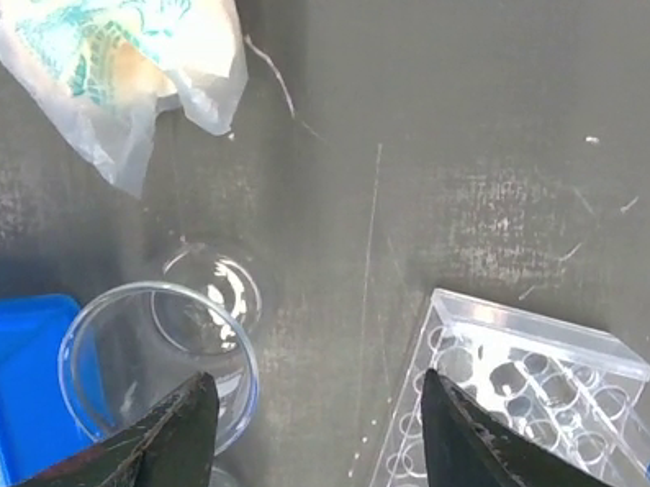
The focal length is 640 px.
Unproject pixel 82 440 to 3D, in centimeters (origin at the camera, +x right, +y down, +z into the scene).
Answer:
(-9.2, 7.4, 23.7)

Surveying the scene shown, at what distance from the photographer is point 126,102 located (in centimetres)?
20.3

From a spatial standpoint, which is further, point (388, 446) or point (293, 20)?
point (388, 446)

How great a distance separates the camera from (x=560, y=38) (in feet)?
0.749

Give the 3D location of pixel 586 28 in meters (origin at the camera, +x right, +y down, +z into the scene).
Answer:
(0.091, -0.074, 0.228)

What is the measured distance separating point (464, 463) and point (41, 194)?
0.198 meters

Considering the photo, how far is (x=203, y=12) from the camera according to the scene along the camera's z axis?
0.631 ft

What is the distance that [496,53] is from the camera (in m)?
0.230

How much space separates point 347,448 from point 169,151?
5.43 inches

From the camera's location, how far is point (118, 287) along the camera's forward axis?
233mm

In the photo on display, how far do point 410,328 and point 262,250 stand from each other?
6.5cm

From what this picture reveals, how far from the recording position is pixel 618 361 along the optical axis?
0.706 ft

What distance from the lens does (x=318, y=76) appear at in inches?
9.13

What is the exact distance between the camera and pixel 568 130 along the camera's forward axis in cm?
23.5

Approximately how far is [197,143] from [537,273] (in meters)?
0.137

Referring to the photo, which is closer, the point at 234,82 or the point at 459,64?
the point at 234,82

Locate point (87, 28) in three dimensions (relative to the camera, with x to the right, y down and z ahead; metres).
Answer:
(-0.069, -0.062, 0.192)

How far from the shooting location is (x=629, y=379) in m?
0.218

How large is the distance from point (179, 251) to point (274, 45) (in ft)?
0.271

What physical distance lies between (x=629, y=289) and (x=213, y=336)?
0.538ft

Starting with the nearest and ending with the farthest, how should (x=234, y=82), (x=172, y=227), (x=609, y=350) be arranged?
(x=234, y=82) < (x=609, y=350) < (x=172, y=227)

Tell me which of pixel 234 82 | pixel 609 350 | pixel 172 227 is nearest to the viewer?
pixel 234 82
